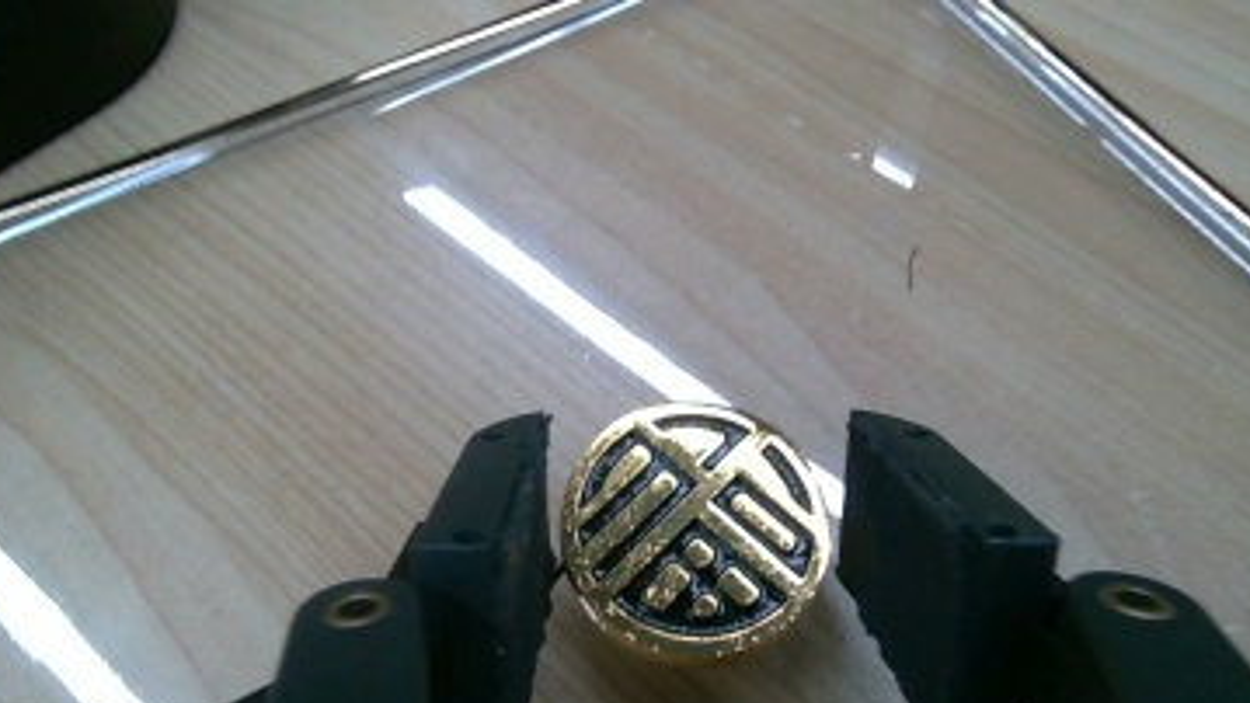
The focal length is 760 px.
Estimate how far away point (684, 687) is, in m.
0.112
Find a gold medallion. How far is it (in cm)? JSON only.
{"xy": [698, 544], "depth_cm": 8.9}
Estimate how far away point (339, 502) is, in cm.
12.3
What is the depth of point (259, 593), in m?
0.117
